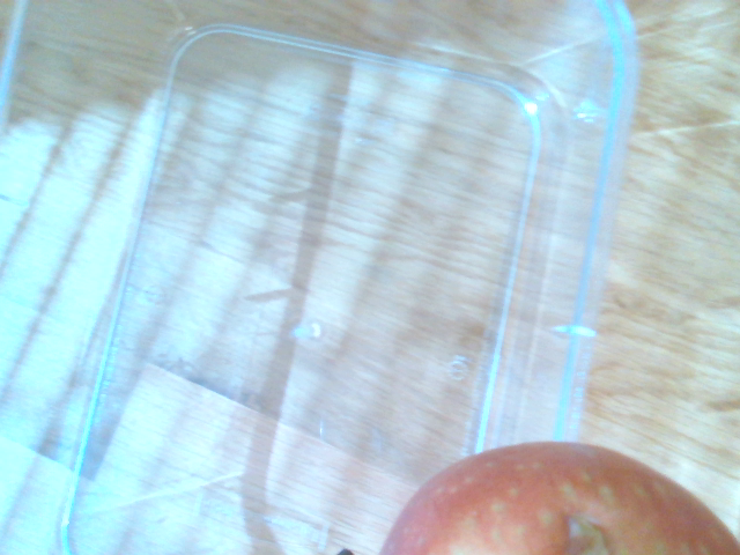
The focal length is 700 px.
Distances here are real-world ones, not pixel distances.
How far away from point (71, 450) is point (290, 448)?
0.285ft

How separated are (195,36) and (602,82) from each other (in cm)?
16.5

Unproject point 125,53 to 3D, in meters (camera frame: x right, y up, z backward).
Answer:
(-0.102, 0.090, -0.294)

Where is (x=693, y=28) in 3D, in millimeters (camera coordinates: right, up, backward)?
(125, 94, -274)

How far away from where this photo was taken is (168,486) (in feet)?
0.899

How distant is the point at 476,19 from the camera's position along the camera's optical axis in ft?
0.934

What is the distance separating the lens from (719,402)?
0.259m

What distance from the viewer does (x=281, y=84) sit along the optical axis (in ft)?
0.941

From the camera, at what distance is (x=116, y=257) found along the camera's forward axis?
0.283 m

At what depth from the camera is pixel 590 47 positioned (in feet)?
0.910

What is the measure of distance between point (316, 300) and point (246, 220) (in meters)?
0.043

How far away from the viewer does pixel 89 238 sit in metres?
0.284

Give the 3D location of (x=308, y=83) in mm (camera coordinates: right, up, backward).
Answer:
(-26, 76, -286)

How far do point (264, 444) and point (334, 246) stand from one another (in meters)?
0.082

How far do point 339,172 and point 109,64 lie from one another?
0.353 ft

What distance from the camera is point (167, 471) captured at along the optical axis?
0.901ft

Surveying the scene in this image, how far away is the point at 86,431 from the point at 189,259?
0.078m

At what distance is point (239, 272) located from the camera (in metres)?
0.279
